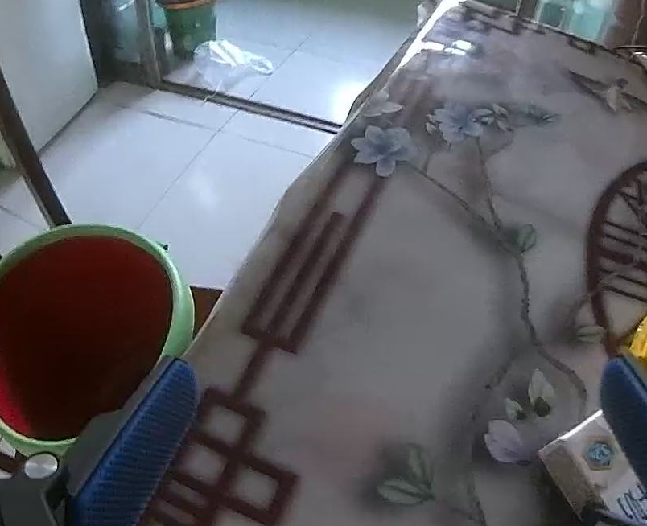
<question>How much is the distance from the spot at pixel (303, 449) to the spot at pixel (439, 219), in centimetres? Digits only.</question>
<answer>20.8</answer>
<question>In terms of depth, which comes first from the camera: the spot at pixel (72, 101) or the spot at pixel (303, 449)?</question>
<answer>spot at pixel (303, 449)</answer>
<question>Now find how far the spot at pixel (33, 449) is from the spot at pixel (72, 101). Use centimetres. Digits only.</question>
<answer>161.5</answer>
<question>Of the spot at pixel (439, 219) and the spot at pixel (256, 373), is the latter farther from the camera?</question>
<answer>No</answer>
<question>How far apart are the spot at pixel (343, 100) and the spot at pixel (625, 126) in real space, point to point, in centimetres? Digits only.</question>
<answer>131.8</answer>
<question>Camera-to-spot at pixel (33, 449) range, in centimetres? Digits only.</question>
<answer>33.5</answer>
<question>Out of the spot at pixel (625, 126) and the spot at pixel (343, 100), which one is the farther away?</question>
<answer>spot at pixel (343, 100)</answer>
